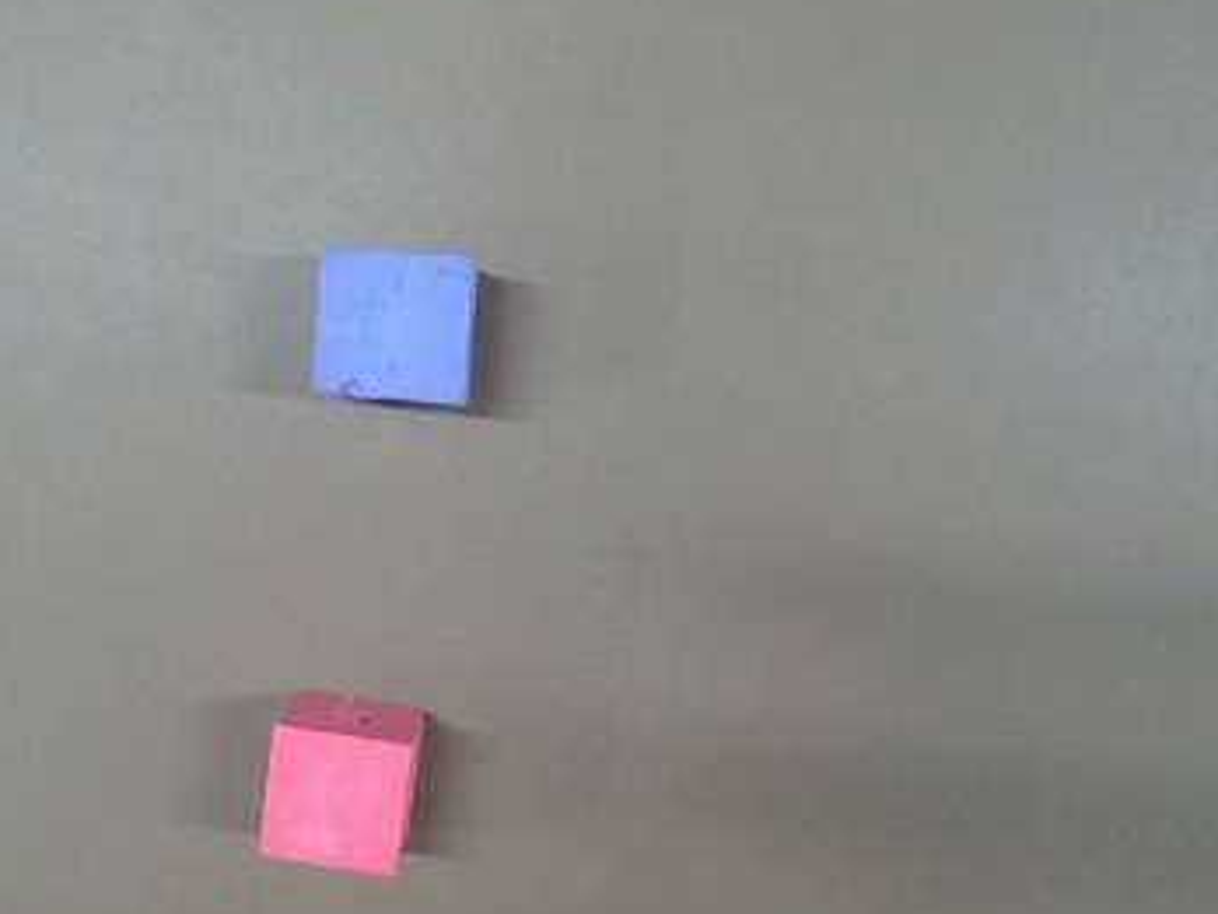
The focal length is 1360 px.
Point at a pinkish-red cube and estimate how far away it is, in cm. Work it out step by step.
Pixel: (341, 758)
Endpoints: (326, 866), (355, 697)
Span in the image = √((355 − 326)² + (866 − 697)²) = 171 px
True span ≈ 7.6 cm
Depth = focal length × true span ÷ span in the image = 1360 × 7.6 ÷ 171 = 60.4 cm
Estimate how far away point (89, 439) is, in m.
0.611
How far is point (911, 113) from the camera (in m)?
0.583
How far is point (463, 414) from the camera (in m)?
0.607
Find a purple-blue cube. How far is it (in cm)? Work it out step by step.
Pixel: (397, 313)
Endpoints: (320, 322), (471, 331)
Span in the image = √((471 − 320)² + (331 − 322)²) = 151 px
True span ≈ 6.0 cm
Depth = focal length × true span ÷ span in the image = 1360 × 6.0 ÷ 151 = 54.0 cm
